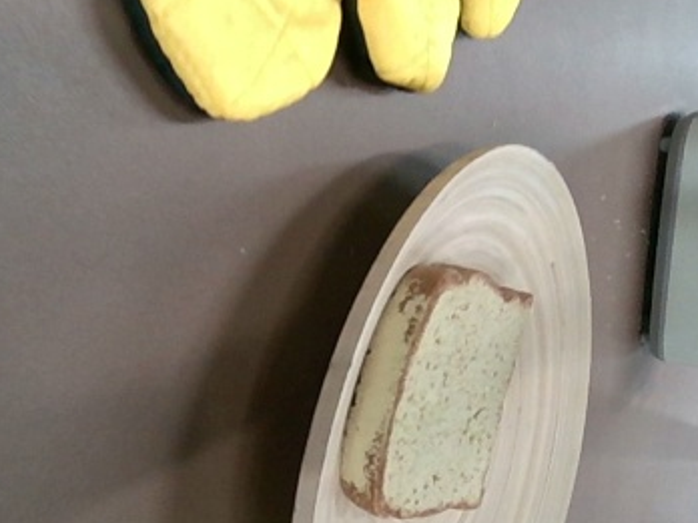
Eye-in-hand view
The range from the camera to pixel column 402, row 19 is 291 millimeters.
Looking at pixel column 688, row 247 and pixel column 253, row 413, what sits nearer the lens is pixel column 253, row 413.
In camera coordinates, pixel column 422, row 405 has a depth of 305 millimeters.
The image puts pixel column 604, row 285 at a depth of 642 millimeters.
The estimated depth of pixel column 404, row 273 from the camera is 308 millimeters.
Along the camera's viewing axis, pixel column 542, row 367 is 458 millimeters out.
